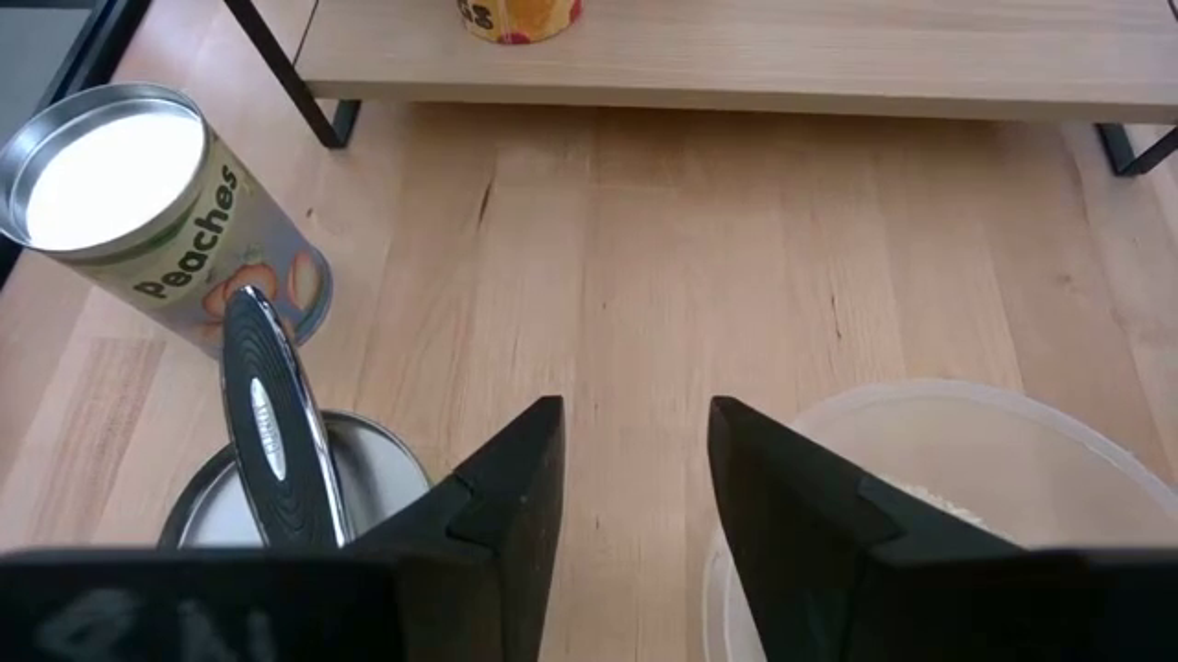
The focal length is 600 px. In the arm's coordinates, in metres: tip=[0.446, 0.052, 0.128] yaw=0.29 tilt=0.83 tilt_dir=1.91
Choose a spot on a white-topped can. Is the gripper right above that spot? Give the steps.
White-topped can: at (133, 199)
Going straight down, the gripper lands at: (638, 536)
Error right in the picture ≈ -0.157 m
Error up in the picture ≈ 0.087 m
Picture right, in the arm's axes = (cos(yaw), sin(yaw)) = (cos(0.29), sin(0.29)) = (0.958, 0.286)
Picture up, in the arm's axes = (-sin(yaw), cos(yaw)) = (-0.286, 0.958)
Move = error right * picture right + error up * picture up = -0.157 * (0.958, 0.286) + 0.087 * (-0.286, 0.958) = (-0.175, 0.038) m
Goal = tip + move = (0.446, 0.052) + (-0.175, 0.038) = (0.271, 0.090) m
Length of the move = sqrt((-0.175)^2 + 0.038^2) = 0.179 m
Lined up (within 0.02 m)? 0.179 >= 0.02, so no
